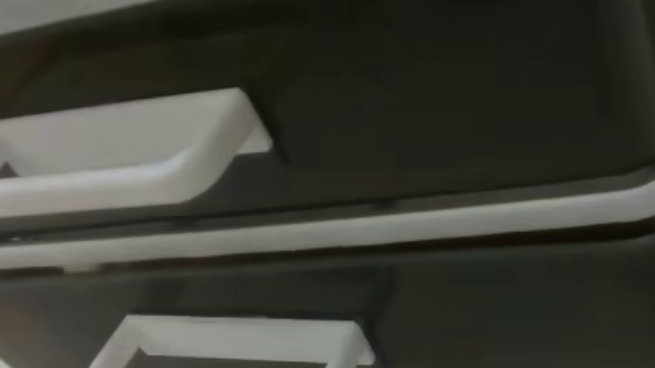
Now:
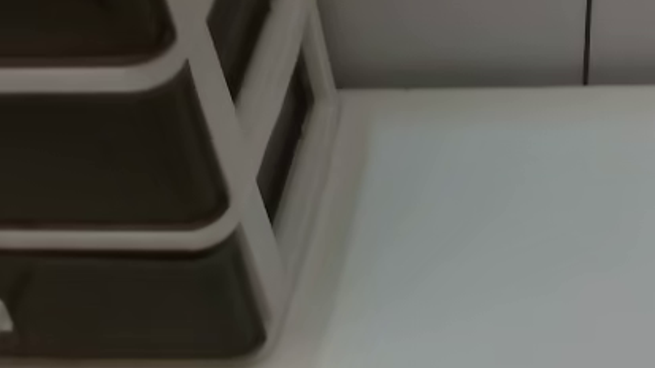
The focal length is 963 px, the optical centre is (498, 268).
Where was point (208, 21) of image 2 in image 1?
out of view
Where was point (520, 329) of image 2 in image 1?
out of view
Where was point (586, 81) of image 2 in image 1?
out of view
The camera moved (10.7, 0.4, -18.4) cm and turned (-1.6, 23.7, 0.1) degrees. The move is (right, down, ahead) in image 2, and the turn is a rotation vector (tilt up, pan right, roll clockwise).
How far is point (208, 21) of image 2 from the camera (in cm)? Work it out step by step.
Same point in image 1: out of view, so can't triangulate
Depth ≈ 41.8 cm
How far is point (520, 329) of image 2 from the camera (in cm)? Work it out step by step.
Same point in image 1: out of view, so can't triangulate
Depth ≈ 52.2 cm
